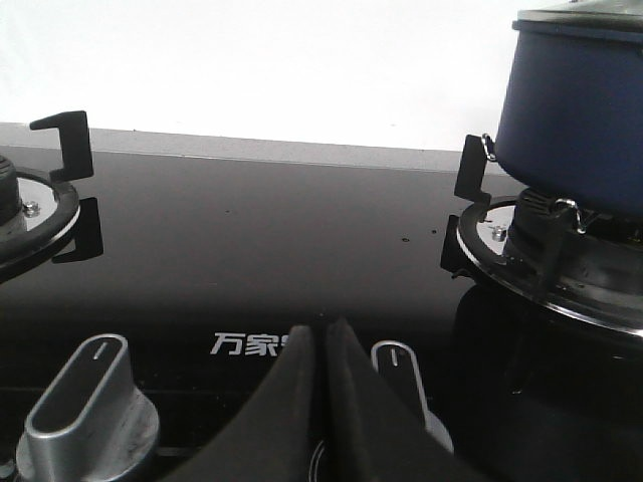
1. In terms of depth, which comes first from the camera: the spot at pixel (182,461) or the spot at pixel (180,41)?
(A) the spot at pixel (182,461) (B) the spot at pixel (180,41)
A
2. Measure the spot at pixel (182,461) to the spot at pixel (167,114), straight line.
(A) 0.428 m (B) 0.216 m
A
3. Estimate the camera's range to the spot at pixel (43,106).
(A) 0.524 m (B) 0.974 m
A
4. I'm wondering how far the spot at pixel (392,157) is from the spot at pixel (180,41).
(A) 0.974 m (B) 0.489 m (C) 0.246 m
C
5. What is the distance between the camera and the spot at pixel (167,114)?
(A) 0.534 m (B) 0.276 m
A
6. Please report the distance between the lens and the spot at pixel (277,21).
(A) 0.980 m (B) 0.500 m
B
